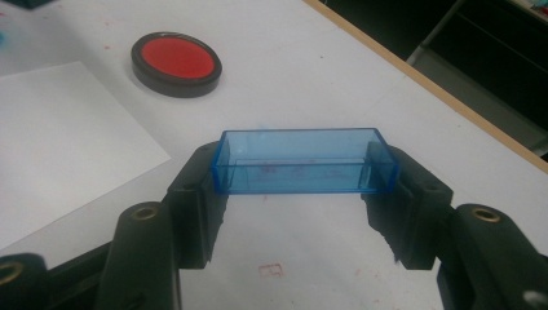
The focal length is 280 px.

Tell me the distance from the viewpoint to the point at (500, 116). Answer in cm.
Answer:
135.7 cm.
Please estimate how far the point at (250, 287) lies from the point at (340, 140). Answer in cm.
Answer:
10.1 cm.
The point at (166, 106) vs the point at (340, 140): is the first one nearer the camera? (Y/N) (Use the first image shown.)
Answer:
N.
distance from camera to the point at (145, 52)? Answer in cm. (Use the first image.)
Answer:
21.3 cm.
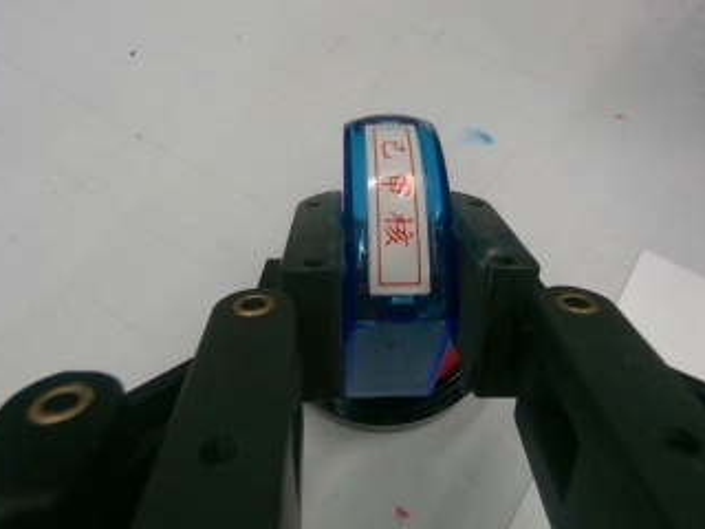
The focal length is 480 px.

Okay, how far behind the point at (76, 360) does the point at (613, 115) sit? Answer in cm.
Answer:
4.3 cm.
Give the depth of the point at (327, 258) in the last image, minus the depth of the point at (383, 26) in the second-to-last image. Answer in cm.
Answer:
-144.2 cm.
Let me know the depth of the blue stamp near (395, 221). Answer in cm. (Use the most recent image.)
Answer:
9.9 cm.
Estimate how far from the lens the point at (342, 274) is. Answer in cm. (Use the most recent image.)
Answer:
8.6 cm.
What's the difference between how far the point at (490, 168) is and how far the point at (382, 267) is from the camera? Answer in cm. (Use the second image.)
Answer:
8.6 cm.
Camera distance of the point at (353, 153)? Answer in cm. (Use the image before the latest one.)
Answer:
8.5 cm.
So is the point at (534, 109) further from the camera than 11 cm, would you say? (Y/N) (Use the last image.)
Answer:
Y.
